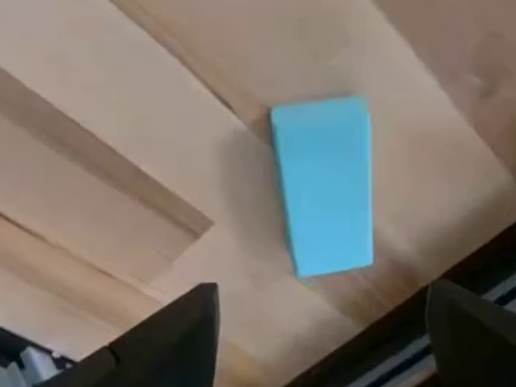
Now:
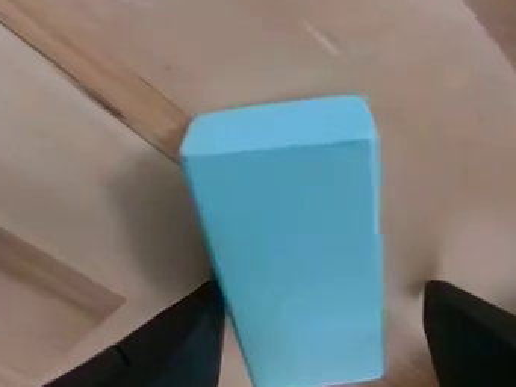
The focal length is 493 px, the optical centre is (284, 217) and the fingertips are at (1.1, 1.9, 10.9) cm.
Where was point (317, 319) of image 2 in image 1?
[334, 223]
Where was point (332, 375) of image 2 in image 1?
[342, 262]
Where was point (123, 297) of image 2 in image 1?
[213, 220]
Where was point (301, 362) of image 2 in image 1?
[325, 253]
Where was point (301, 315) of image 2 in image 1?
[326, 219]
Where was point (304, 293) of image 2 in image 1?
[329, 206]
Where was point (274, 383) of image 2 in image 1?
[307, 267]
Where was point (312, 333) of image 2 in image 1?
[331, 232]
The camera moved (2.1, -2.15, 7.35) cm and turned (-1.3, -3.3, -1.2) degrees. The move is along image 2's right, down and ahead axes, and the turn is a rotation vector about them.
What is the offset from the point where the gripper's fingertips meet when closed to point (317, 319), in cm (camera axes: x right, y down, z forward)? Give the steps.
In image 1: (334, 223)
Lens distortion: small
Without the rotation = (334, 223) rotated by (1.3, 3.3, 1.2) degrees = (363, 213)
Parallax in y = 213 − 319 = -106 px
Pixels from centre = 213 − 217 = -4 px
Depth = (focal length × move down − pixels from centre × move ahead) ÷ parallax = (493 × (-2.15) − (-4) × 7.35) ÷ (-106) = (-1059.95 − (-29.4)) ÷ (-106) = -1030.55 ÷ (-106) = 9.7 cm
Right of the camera = (x − centre x) × depth ÷ focal length = (317 − 284) × 9.7 ÷ 493 = 0.6 cm
Down from the camera = (y − centre y) × depth ÷ focal length = (319 − 217) × 9.7 ÷ 493 = 2.0 cm
From the fingertips = (right, down, depth) − fingertips = (0.6, 2.0, 9.7) − (1.1, 1.9, 10.9) = (-0.5, 0.1, -1.2) cm
Would closing now pinch that exact spot? yes
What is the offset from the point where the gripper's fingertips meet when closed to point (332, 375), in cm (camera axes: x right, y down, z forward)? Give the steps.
In image 1: (342, 262)
Lens distortion: small
Without the rotation = (342, 262) rotated by (1.3, 3.3, 1.2) degrees = (370, 253)
Parallax in y = 253 − 375 = -122 px
Pixels from centre = 253 − 217 = 36 px
Depth = (focal length × move down − pixels from centre × move ahead) ÷ parallax = (493 × (-2.15) − 36 × 7.35) ÷ (-122) = (-1059.95 − 264.6) ÷ (-122) = -1324.55 ÷ (-122) = 10.9 cm
Right of the camera = (x − centre x) × depth ÷ focal length = (332 − 284) × 10.9 ÷ 493 = 1.1 cm
Down from the camera = (y − centre y) × depth ÷ focal length = (375 − 217) × 10.9 ÷ 493 = 3.5 cm
From the fingertips = (right, down, depth) − fingertips = (1.1, 3.5, 10.9) − (1.1, 1.9, 10.9) = (0.0, 1.6, 0.0) cm
Would closing now pinch that exact spot? maybe
